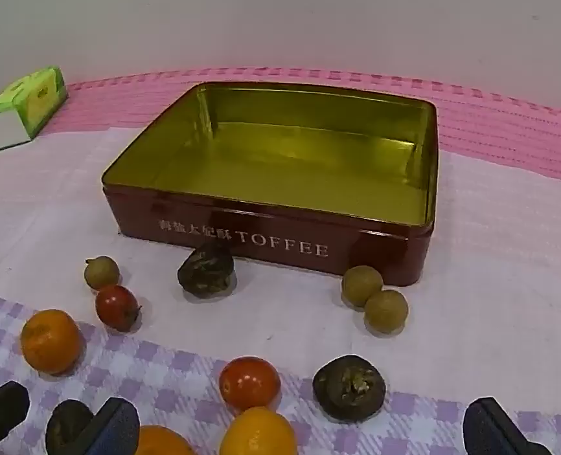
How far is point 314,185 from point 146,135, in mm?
147

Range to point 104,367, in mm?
220

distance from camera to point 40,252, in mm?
302

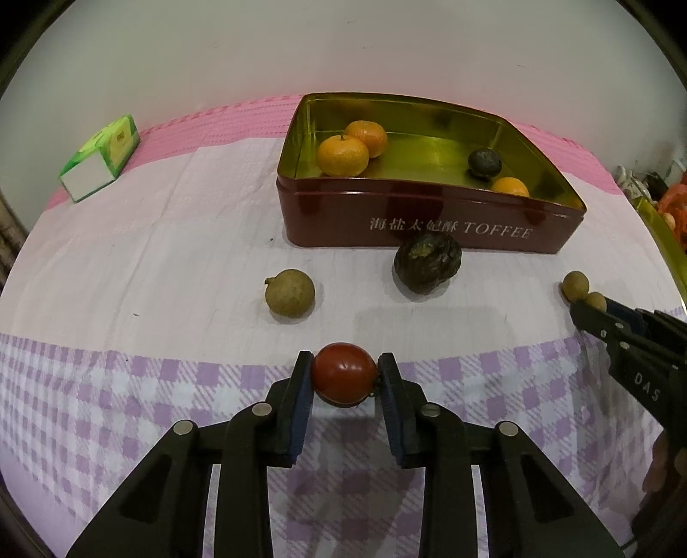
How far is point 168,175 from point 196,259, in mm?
154

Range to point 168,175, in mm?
225

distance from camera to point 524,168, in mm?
213

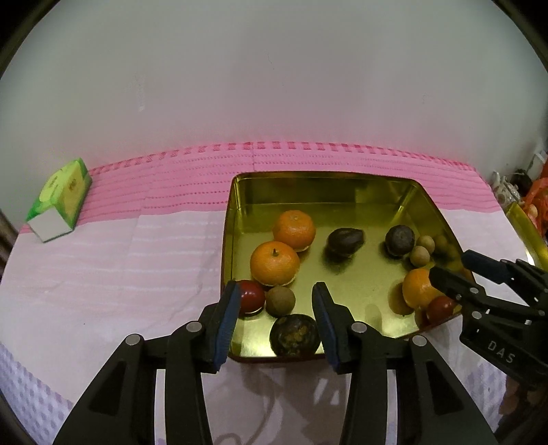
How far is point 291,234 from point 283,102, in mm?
233

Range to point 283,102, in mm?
294

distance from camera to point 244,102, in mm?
288

